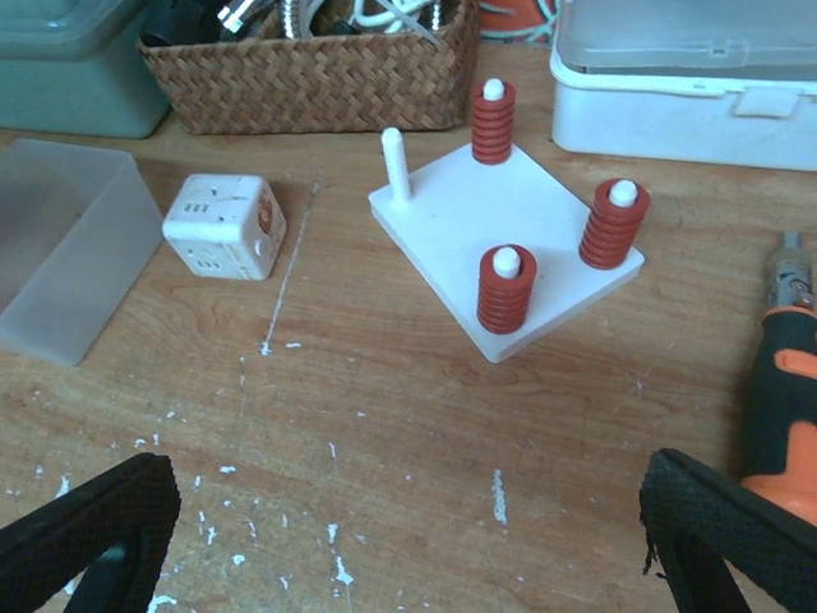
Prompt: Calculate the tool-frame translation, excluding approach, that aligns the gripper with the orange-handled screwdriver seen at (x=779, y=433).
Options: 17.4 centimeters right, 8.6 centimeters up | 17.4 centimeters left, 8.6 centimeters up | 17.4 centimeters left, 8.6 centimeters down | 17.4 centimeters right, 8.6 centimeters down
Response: 17.4 centimeters right, 8.6 centimeters down

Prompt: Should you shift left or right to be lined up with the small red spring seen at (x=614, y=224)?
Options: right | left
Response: right

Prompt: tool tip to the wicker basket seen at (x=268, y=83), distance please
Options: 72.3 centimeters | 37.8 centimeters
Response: 37.8 centimeters

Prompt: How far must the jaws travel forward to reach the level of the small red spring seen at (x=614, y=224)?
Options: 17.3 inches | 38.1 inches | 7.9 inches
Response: 7.9 inches

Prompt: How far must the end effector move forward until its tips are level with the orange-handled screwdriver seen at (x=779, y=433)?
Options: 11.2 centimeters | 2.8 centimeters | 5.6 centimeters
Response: 11.2 centimeters

